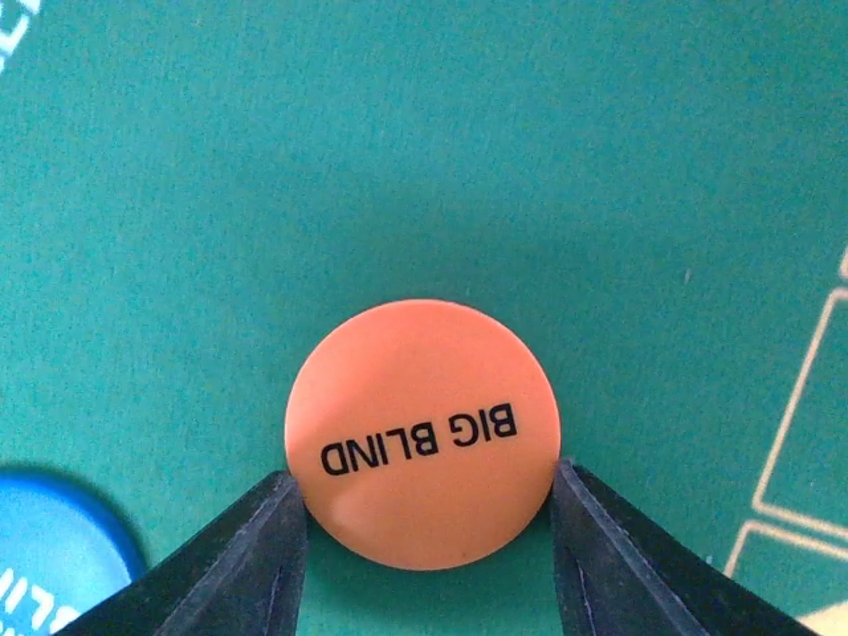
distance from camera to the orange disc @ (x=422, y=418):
88 mm
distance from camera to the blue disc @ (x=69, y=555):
92 mm
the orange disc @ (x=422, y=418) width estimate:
47 mm
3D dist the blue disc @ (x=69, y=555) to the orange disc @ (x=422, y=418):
68 mm
